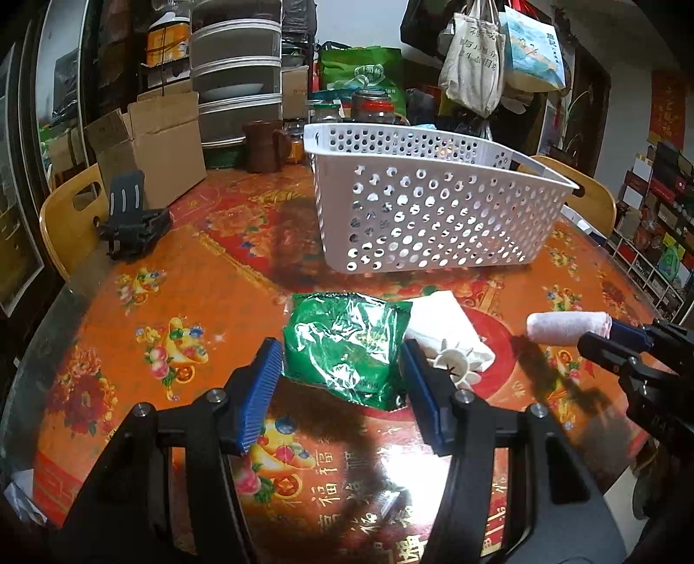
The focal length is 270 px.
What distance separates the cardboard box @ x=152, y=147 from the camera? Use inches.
12.4 inches
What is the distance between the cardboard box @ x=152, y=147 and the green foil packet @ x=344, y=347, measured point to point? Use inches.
17.1 inches
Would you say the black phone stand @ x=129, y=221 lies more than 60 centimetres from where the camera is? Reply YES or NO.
NO
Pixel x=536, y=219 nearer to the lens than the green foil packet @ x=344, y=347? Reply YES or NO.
NO
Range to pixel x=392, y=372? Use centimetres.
11.1 centimetres
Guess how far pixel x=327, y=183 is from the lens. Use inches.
7.4 inches
